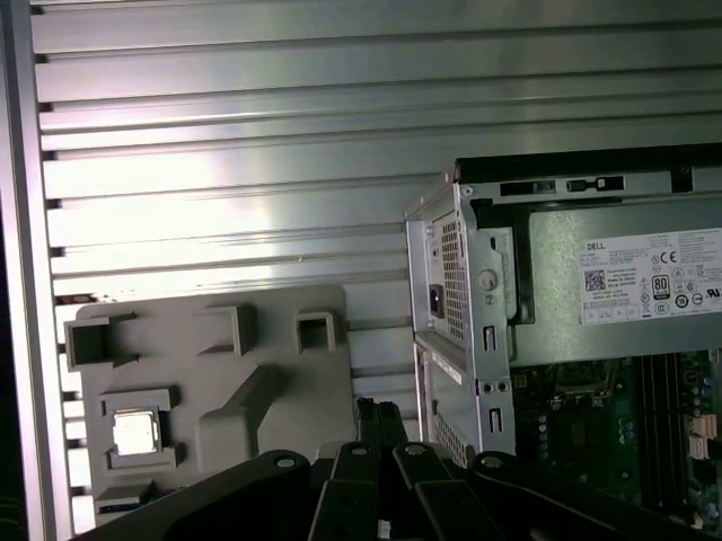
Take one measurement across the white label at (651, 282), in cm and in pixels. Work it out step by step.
Actual size: about 4.3 cm
Endpoints: (647, 234), (655, 318)
Apparent size = sqrt((655 - 647)^2 + (318 - 234)^2) = 84 px
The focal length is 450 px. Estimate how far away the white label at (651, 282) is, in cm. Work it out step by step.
Depth = focal length * actual size / apparent size = 450 * 4.3 / 84 = 23.0 cm
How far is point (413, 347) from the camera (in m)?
0.375
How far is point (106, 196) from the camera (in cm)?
36.6
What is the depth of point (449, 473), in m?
0.104
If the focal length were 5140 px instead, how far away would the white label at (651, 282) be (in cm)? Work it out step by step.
Depth = focal length * actual size / apparent size = 5140 * 4.3 / 84 = 263.1 cm
